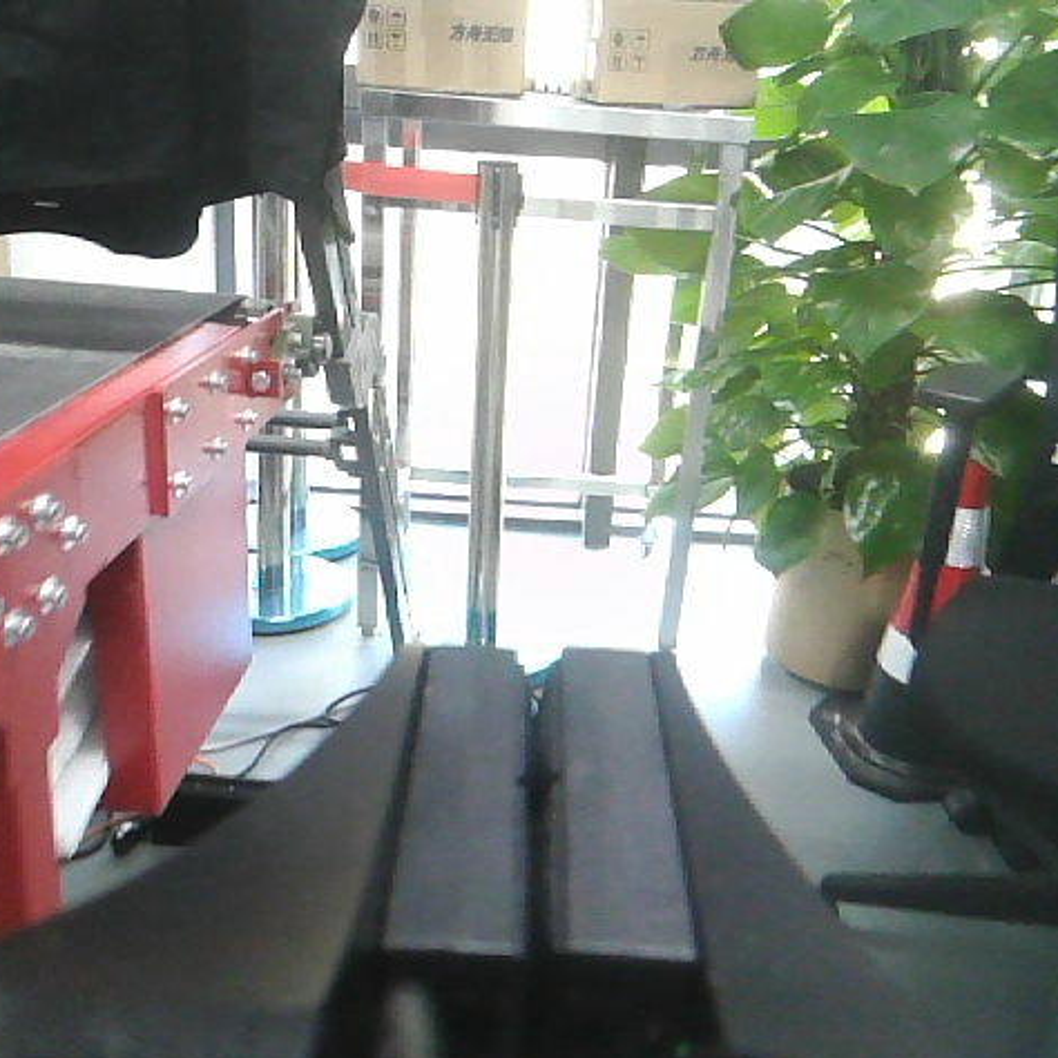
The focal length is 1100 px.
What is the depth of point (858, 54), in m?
1.62
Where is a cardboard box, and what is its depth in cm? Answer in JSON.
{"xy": [659, 54], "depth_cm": 168.8}
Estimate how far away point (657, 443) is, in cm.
190.0
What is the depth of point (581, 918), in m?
0.07
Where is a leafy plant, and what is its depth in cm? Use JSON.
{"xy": [927, 123], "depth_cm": 143.0}
